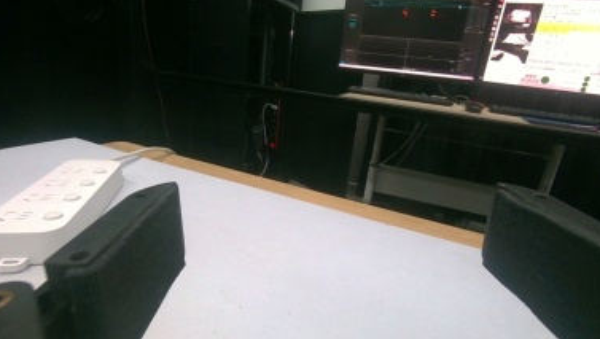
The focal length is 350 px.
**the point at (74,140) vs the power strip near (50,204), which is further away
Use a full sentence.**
Between the power strip near (50,204) and the point at (74,140), the one that lies farther from the camera is the point at (74,140).

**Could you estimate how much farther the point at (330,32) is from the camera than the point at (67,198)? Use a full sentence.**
The additional distance from the camera to the point at (330,32), beyond the point at (67,198), is 68.4 inches.

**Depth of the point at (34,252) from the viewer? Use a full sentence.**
In this image, the depth of the point at (34,252) is roughly 11.3 inches.

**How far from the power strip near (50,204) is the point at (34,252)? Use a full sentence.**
The segment joining the point at (34,252) and the power strip near (50,204) has a length of 2.4 inches.

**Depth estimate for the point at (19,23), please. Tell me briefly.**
The point at (19,23) is at a depth of 44.4 inches.

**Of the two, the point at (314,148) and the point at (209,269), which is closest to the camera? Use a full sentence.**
Out of the point at (314,148) and the point at (209,269), closest to the camera is the point at (209,269).

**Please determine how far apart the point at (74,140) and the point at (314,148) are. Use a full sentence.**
As the crow flies, the point at (74,140) to the point at (314,148) is 68.2 inches.

